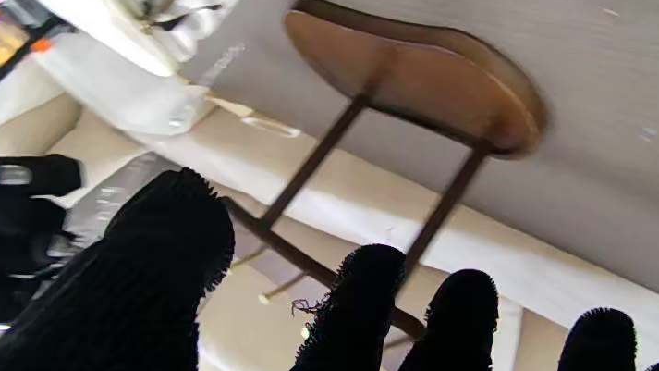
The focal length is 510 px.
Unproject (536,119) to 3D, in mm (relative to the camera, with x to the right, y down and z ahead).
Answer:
(135, -43, 314)

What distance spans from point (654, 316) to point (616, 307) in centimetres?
3.5

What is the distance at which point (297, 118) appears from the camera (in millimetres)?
725

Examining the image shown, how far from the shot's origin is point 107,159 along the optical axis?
792 mm

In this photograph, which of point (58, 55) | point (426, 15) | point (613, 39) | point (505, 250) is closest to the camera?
point (613, 39)

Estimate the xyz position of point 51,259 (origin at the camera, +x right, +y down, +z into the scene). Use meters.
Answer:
(-0.148, 0.040, 0.295)

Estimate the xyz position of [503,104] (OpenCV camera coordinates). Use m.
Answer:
(0.115, -0.053, 0.320)

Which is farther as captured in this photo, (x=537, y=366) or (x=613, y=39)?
(x=537, y=366)

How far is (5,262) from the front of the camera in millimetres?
288

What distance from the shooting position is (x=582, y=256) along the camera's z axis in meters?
0.503

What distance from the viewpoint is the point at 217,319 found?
2.030 feet

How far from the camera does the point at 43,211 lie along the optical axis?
11.65 inches

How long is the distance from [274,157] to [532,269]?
0.384 m

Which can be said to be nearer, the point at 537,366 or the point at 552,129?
the point at 552,129

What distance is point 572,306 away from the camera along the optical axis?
478mm

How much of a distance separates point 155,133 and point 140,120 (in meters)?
0.034

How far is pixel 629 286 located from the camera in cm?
47.4

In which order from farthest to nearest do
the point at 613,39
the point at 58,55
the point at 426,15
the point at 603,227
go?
the point at 58,55 → the point at 603,227 → the point at 426,15 → the point at 613,39

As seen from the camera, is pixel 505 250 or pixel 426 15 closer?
pixel 426 15

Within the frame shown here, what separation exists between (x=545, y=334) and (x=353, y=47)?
0.325 metres

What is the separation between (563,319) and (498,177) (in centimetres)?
15.5

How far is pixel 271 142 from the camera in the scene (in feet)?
2.459

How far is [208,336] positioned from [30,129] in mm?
458
